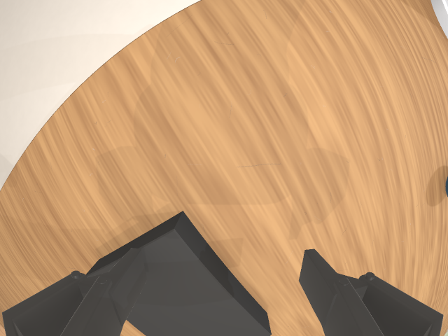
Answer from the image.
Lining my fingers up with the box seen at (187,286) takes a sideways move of 0.9 in left.
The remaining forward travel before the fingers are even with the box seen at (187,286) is 0.2 in.
